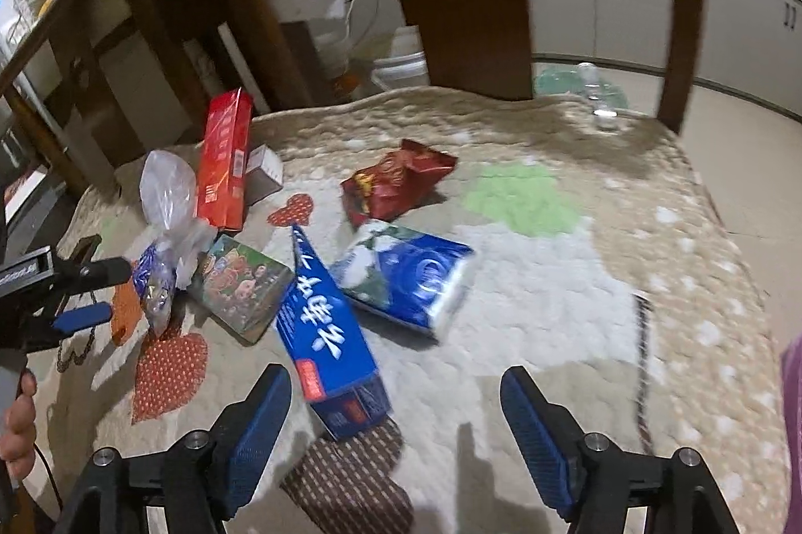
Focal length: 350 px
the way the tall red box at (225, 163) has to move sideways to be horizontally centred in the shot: right.
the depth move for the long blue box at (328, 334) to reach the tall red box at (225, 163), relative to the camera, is farther
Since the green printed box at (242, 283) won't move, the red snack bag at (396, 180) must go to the left in the image to meet it.
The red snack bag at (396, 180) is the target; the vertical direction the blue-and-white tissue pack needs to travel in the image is up.
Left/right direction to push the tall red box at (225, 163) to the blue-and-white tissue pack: right.
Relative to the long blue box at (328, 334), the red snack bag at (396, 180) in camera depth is farther.
